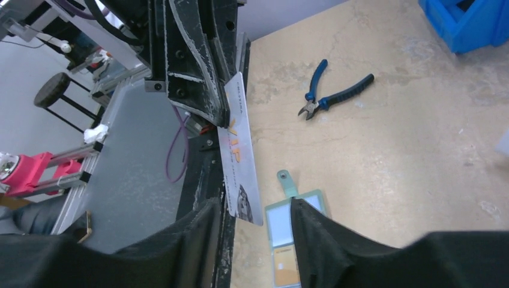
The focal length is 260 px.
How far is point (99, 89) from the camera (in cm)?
126.4
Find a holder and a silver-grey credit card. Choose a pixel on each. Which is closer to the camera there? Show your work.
Holder: at (282, 228), depth ≈ 42.0 cm
Silver-grey credit card: at (240, 162), depth ≈ 15.6 cm
Depths: 15.6 < 42.0
Answer: silver-grey credit card
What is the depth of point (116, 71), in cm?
125.9
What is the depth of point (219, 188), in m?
0.54
